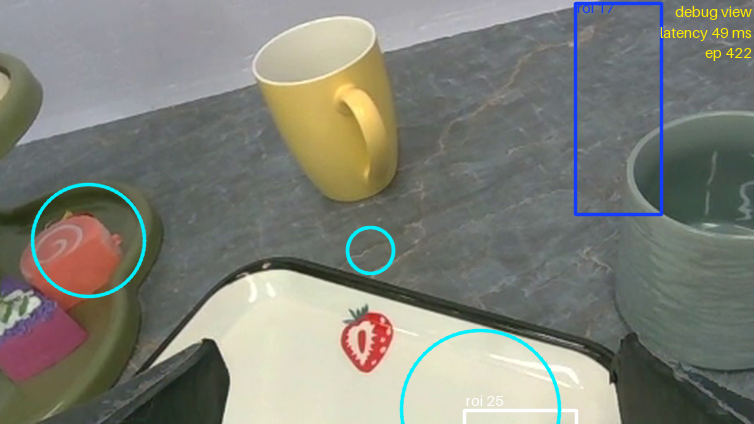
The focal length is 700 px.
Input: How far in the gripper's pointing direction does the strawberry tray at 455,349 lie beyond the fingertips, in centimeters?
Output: Approx. 12.3 cm
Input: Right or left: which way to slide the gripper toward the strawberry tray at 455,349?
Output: Right
